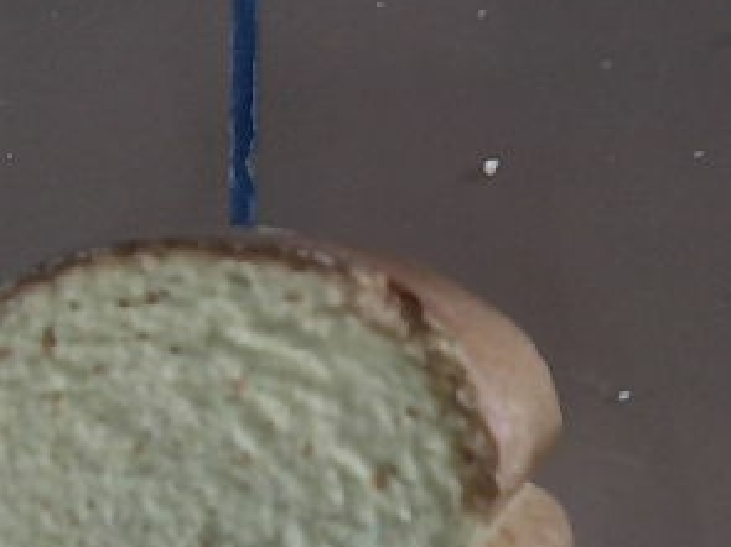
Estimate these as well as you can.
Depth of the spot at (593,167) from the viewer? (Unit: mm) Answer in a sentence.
The camera is separated from the spot at (593,167) by 285 mm.
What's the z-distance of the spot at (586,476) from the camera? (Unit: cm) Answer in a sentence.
Measured from the camera, the spot at (586,476) is 28.4 cm away.
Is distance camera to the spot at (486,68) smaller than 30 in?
Yes
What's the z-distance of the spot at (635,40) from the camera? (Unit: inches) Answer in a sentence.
Relative to the camera, the spot at (635,40) sits at a depth of 11.0 in.
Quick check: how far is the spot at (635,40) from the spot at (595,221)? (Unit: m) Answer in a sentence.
The segment joining the spot at (635,40) and the spot at (595,221) has a length of 0.045 m.
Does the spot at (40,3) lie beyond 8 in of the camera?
Yes
